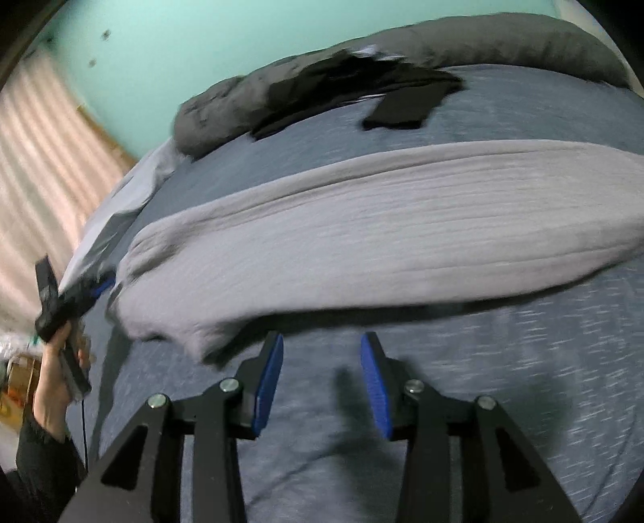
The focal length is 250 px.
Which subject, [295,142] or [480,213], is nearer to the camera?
[480,213]

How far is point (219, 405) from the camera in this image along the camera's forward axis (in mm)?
65

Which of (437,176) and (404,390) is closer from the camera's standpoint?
(404,390)

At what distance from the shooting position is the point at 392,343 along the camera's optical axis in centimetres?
15.5

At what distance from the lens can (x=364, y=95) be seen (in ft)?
1.490

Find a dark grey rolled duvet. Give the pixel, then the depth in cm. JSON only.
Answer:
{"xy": [226, 104], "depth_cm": 63.9}

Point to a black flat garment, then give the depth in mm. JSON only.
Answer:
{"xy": [403, 108], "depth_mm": 337}

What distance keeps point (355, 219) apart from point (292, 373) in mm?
136

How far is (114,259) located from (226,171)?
1.762 ft

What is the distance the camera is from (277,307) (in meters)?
0.172

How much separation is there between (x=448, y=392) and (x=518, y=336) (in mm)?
58

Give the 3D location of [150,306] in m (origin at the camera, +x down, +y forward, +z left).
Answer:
(0.042, 0.257, 0.218)

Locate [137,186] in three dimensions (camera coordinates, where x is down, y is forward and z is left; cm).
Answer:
(-42.7, 89.8, 89.7)

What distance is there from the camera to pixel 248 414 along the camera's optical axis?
67mm

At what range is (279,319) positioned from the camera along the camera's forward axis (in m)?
0.205

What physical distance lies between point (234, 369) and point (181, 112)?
3.349ft

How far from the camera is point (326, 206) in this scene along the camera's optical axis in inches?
9.33

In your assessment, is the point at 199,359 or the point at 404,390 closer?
the point at 404,390

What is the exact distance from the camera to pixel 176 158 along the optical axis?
101.7 centimetres
